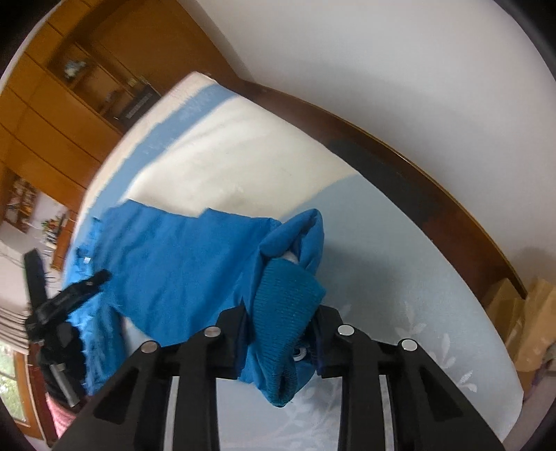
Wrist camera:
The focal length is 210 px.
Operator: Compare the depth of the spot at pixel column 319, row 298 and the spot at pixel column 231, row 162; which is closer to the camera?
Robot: The spot at pixel column 319, row 298
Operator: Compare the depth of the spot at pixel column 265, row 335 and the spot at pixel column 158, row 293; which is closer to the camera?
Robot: The spot at pixel column 265, row 335
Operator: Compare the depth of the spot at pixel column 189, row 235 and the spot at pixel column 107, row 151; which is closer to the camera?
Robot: The spot at pixel column 189, row 235
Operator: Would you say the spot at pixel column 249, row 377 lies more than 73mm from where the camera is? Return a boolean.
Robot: True
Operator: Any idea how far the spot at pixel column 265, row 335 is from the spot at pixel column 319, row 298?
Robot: Approx. 29mm
